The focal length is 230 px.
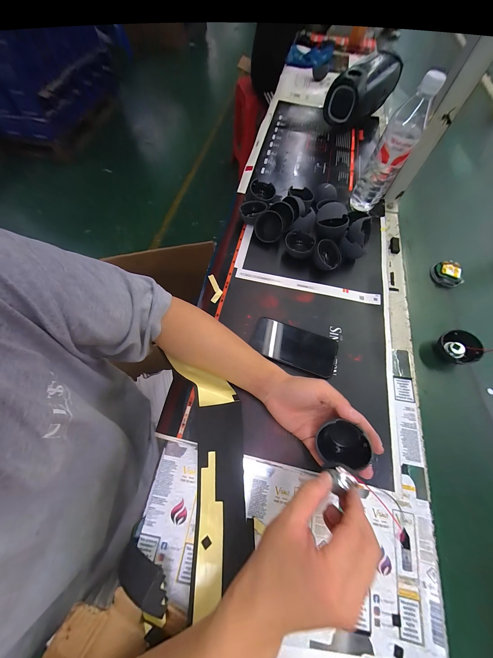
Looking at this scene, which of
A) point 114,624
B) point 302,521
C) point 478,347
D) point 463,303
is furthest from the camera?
point 463,303

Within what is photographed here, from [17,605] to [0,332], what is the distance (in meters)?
0.236

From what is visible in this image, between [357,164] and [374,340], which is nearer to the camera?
[374,340]

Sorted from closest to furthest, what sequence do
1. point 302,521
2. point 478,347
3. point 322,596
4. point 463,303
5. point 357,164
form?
point 322,596, point 302,521, point 478,347, point 463,303, point 357,164

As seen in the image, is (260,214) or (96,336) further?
(260,214)

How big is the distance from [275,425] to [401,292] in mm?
370

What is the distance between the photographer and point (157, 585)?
0.254 meters

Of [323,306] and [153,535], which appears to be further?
[323,306]

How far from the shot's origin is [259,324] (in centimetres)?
41.3

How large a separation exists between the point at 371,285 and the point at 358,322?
9.4 centimetres

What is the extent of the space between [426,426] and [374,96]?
89.5 cm

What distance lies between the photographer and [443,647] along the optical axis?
0.821 ft

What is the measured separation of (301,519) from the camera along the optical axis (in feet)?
0.675

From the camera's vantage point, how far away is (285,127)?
703 mm

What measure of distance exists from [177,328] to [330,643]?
1.377 ft

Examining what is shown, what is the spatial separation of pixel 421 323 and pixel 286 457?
0.363 m

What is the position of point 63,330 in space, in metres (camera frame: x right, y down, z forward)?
(-0.184, 0.001, 0.227)

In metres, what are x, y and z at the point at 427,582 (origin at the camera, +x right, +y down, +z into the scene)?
(0.220, 0.309, 0.275)

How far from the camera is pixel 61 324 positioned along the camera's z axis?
224 mm

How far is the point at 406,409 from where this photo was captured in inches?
14.12

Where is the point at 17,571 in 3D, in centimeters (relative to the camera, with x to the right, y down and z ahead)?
(-19.8, 21.0, 19.5)

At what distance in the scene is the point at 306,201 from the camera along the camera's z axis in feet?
1.673

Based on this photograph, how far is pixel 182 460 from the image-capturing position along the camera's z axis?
325 millimetres
